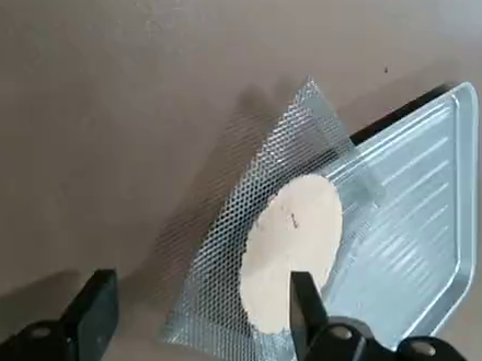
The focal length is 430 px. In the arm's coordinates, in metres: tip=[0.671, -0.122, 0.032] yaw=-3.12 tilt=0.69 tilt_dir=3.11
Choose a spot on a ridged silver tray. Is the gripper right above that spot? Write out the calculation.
Ridged silver tray: at (404, 277)
Spot straight below the gripper: (160, 258)
Error right in the picture: about 0.210 m
Error up in the picture: about -0.075 m
Picture right, in the arm's axes = (cos(yaw), sin(yaw)) = (cos(-3.12), sin(-3.12)) = (-1.000, -0.022)
Picture up, in the arm's axes = (-sin(yaw), cos(yaw)) = (0.022, -1.000)
Move = error right * picture right + error up * picture up = 0.210 * (-1.000, -0.022) + (-0.075) * (0.022, -1.000) = (-0.212, 0.070) m
Goal = tip + move = (0.671, -0.122) + (-0.212, 0.070) = (0.459, -0.052) m
Length of the move = sqrt((-0.212)^2 + 0.070^2) = 0.223 m
Lined up (within 0.02 m)? 0.223 >= 0.02, so no
